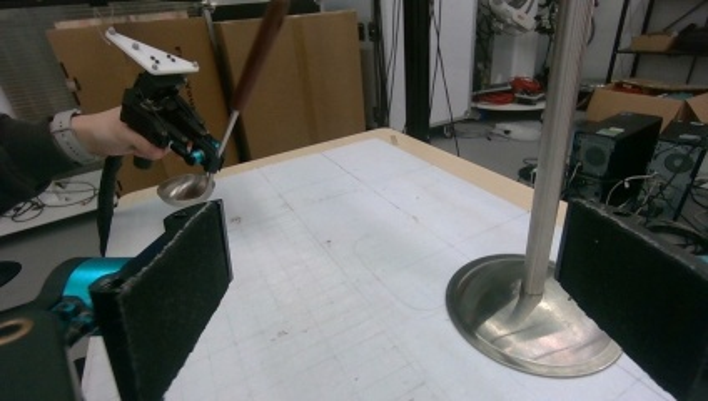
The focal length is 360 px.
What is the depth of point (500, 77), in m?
3.23
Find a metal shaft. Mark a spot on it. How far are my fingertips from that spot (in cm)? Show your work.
Where the fingertips would meet: pixel (382, 221), depth ~ 11.2 cm
Metal shaft: pixel (563, 84), depth ~ 23.8 cm
Forward = object depth - fingertip depth = 23.8 - 11.2 = 12.6 cm
Right of the fingertips ~ 13.0 cm
Down from the fingertips ~ -8.3 cm
Straight-line distance = sqrt(forward**2 + right**2 + down**2) = sqrt(12.6**2 + 13.0**2 + (-8.3)**2) = 19.9 cm
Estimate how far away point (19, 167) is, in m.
0.41
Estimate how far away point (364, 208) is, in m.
0.52
